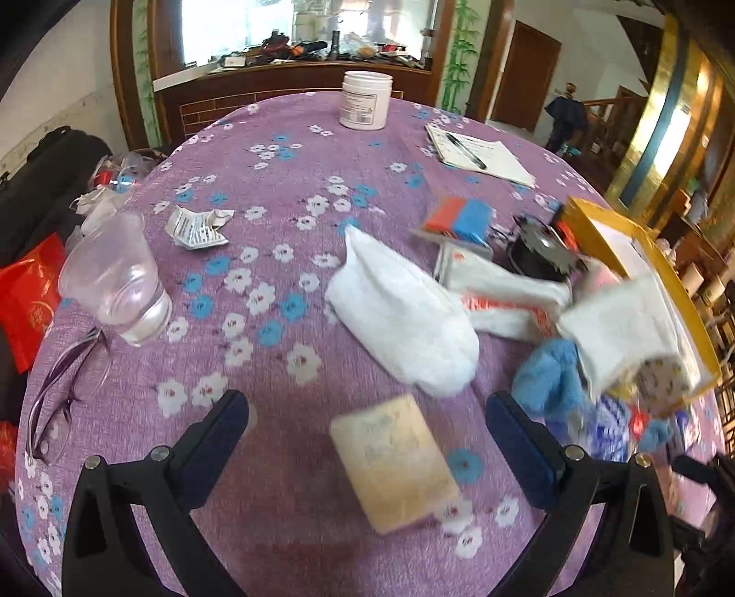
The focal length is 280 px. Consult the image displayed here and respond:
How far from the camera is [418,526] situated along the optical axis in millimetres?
115

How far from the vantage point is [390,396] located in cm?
16.2

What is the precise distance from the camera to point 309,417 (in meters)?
0.150

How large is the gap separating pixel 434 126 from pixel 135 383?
2.034 feet

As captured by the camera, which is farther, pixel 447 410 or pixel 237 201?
pixel 237 201

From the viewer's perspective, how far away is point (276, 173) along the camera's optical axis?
12.03 inches

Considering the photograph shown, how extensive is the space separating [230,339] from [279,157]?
28.2 centimetres

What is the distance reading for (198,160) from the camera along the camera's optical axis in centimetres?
31.7

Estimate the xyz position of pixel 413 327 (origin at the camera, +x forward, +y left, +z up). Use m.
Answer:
(0.157, -0.026, -0.010)

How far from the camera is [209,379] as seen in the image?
0.154m

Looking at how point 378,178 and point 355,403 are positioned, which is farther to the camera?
point 378,178

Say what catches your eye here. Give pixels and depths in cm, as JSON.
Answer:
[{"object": "cream pack", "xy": [395, 464], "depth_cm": 12.1}, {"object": "white jar", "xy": [366, 100], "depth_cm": 37.9}]

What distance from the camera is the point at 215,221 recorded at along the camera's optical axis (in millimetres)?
232

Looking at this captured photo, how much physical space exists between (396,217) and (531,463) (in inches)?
9.63

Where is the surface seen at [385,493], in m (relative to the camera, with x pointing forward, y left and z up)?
(0.113, -0.009, -0.086)

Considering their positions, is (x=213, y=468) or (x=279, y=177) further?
(x=279, y=177)

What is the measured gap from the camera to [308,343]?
17.8 centimetres

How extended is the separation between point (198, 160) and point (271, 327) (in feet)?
1.071
